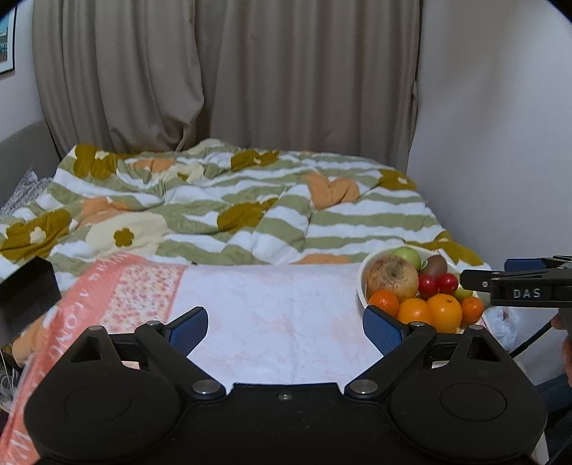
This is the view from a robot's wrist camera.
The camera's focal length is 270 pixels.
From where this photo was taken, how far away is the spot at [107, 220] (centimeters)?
That's 73.1 centimeters.
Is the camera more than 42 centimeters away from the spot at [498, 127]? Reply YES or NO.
YES
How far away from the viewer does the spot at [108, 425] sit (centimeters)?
About 3.9 centimeters.
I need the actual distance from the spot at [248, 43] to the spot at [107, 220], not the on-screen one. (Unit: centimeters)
It comes to 104.1 centimeters.
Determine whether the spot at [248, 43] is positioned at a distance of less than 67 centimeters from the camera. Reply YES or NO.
NO
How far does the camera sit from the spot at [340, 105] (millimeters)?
1250 millimeters.
